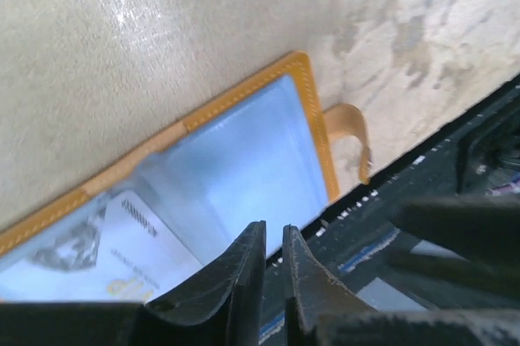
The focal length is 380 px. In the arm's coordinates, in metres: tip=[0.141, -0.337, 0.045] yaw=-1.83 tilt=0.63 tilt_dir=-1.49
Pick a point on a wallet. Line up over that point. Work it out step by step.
Wallet: pixel (234, 169)
Where the gripper would land: (233, 185)
Gap right in the picture ~ 0.001 m
Gap up in the picture ~ 0.009 m
Picture right, in the arm's axes = (cos(yaw), sin(yaw)) = (cos(-1.83), sin(-1.83)) = (-0.256, -0.967)
Picture up, in the arm's axes = (-sin(yaw), cos(yaw)) = (0.967, -0.256)
Move = gap right * picture right + gap up * picture up = 0.001 * (-0.256, -0.967) + 0.009 * (0.967, -0.256) = (0.008, -0.003) m
Goal = tip + move = (0.141, -0.337) + (0.008, -0.003) = (0.149, -0.340) m
Length of the move = sqrt(0.008**2 + (-0.003)**2) = 0.009 m
Already lined up (within 0.02 m)? 0.009 < 0.02, so yes
